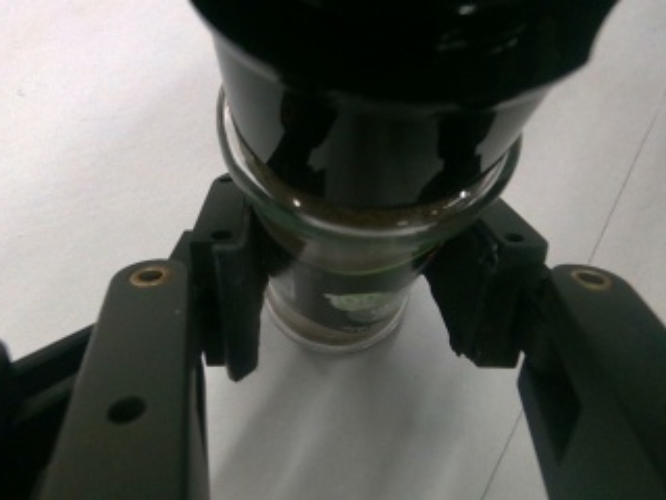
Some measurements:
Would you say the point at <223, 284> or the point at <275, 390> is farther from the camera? point at <275, 390>
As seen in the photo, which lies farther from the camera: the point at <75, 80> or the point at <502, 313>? point at <75, 80>
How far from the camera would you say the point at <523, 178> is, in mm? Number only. 153
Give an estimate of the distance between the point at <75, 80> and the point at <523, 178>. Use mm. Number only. 162
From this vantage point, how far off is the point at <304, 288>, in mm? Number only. 75
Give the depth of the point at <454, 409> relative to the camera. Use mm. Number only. 122
